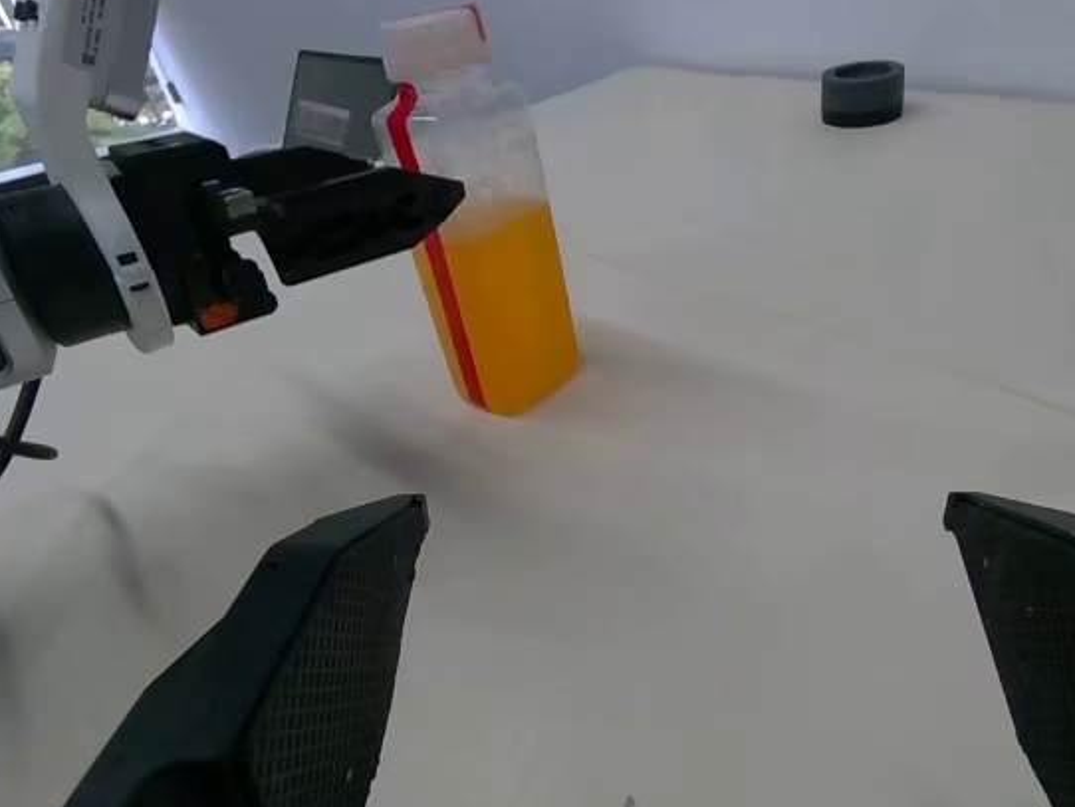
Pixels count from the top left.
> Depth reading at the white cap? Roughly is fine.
11 inches.
